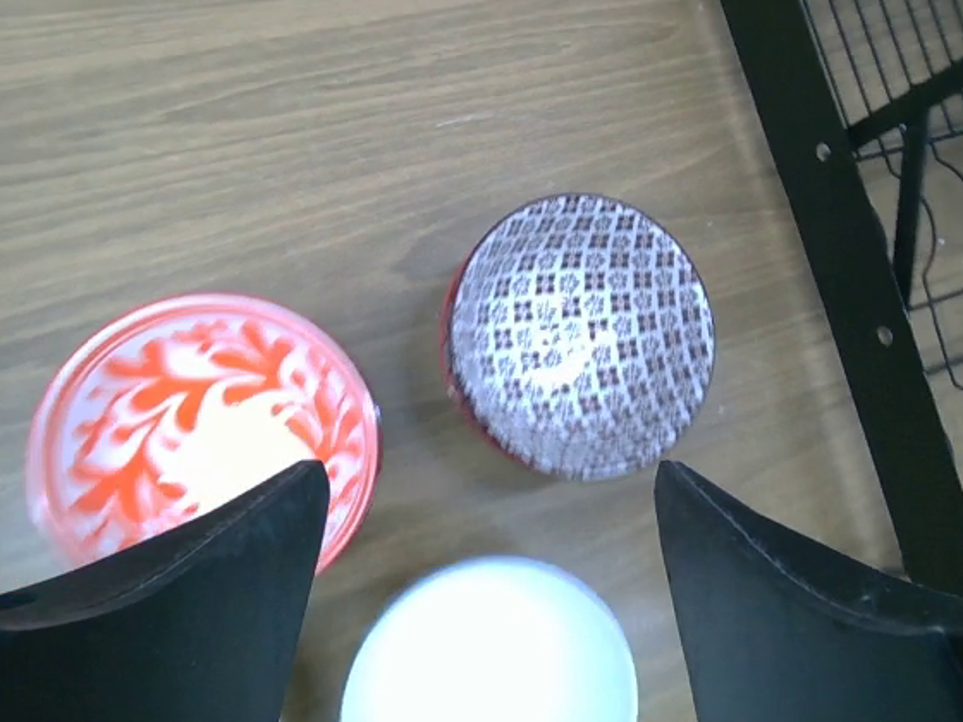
the dark patterned bowl at (576,324) sideways correction:
35 mm to the right
axial distance tip to the red-orange floral bowl at (207,392):
97 mm
gap fingertips the white bowl at (492,681):
169 mm
end effector lateral offset to the red-orange floral bowl at (207,392):
122 mm to the left
